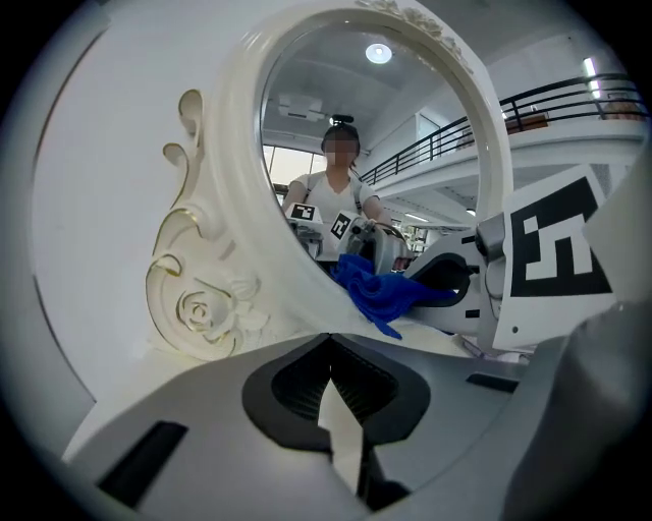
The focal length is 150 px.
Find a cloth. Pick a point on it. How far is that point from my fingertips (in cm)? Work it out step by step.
Where the fingertips would meet: pixel (337, 328), depth ≈ 11.0 cm
Cloth: pixel (379, 290), depth ≈ 13.5 cm
Forward = object depth − fingertip depth = 13.5 − 11.0 = 2.5 cm
Right of the fingertips ≈ 4.0 cm
Down from the fingertips ≈ -2.3 cm
Total distance = √(forward² + right² + down²) = √(2.5² + 4.0² + (-2.3)²) = 5.2 cm
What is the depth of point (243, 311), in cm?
14.2
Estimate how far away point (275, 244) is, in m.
0.133
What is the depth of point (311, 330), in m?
0.162
